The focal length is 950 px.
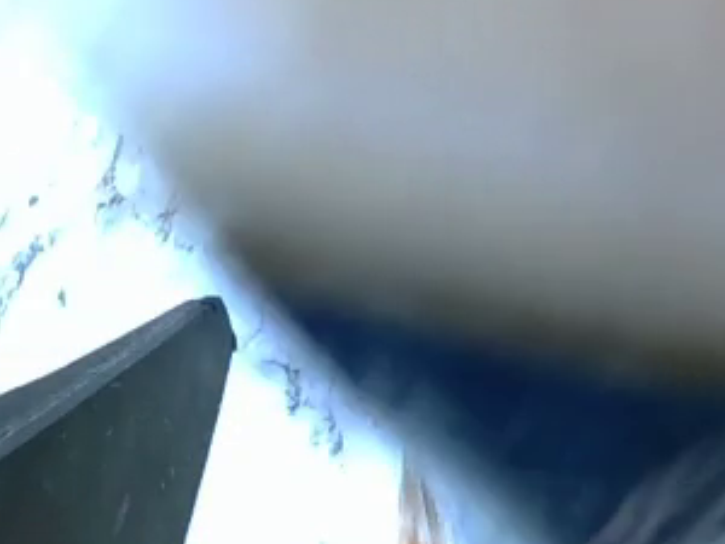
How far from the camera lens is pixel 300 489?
11.45 inches

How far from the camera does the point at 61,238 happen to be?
332 mm

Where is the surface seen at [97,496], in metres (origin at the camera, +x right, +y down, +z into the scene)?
(-0.029, 0.025, 0.113)

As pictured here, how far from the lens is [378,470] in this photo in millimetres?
287

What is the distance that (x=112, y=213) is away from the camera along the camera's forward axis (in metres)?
0.33

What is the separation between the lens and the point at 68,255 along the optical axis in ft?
1.08

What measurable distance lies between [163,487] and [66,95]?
242 millimetres

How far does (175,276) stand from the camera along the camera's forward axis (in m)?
0.32

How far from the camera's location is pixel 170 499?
135 mm

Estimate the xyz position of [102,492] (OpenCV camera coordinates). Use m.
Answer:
(-0.029, 0.024, 0.115)

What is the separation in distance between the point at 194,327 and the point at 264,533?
0.532ft

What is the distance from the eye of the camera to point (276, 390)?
300mm

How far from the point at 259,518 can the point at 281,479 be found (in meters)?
0.01

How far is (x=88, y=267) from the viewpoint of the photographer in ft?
1.07

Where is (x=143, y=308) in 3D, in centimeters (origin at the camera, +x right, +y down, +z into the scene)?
(-6.8, 1.1, 31.8)
